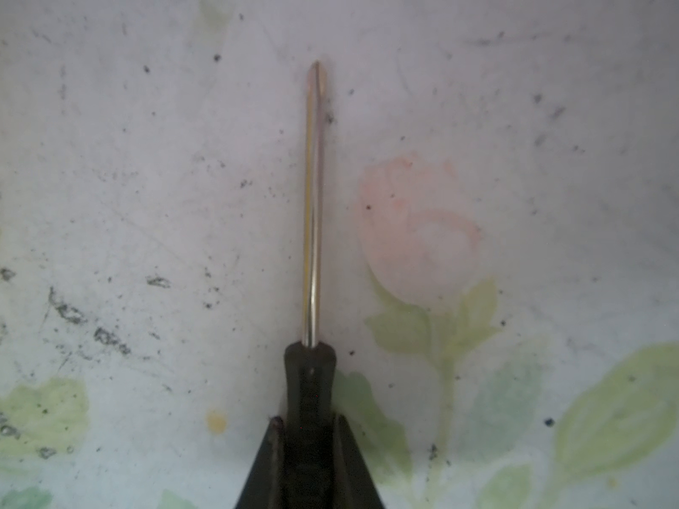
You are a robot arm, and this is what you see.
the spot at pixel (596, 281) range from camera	9.0 centimeters
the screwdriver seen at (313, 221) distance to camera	8.0 centimeters
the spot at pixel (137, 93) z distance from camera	7.4 centimeters
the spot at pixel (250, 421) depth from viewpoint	9.1 centimeters
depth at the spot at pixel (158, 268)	8.1 centimeters
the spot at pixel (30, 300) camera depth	8.0 centimeters
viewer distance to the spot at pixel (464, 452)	9.7 centimeters
